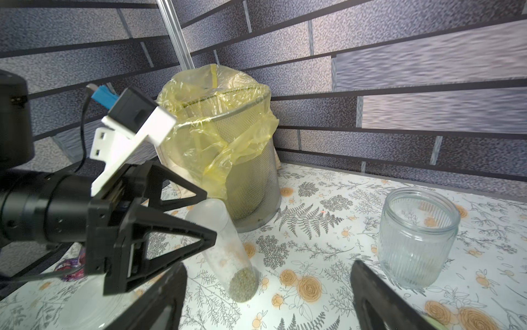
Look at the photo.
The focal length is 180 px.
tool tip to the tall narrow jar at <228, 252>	0.18 metres
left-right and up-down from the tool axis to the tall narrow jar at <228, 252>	0.05 metres to the left, then 0.12 metres down
